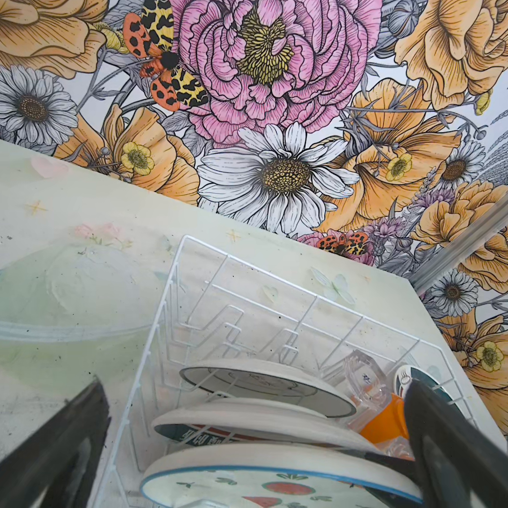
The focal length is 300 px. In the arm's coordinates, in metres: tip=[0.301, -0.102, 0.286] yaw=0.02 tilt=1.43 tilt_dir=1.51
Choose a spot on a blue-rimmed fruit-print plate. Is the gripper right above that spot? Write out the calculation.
Blue-rimmed fruit-print plate: pixel (257, 463)
Spot straight below the gripper: below the picture
Gap right in the picture: about 0.044 m
Gap up in the picture: about 0.016 m
Picture right, in the arm's axes = (cos(yaw), sin(yaw)) = (cos(0.02), sin(0.02)) = (1.000, 0.020)
Picture up, in the arm's axes = (-sin(yaw), cos(yaw)) = (-0.020, 1.000)
Move = gap right * picture right + gap up * picture up = 0.044 * (1.000, 0.020) + 0.016 * (-0.020, 1.000) = (0.044, 0.017) m
Goal = tip + move = (0.301, -0.102) + (0.044, 0.017) = (0.345, -0.085) m
Distance to move = sqrt(0.044^2 + 0.017^2) = 0.047 m
Lined up (within 0.02 m)? 0.047 >= 0.02, so no
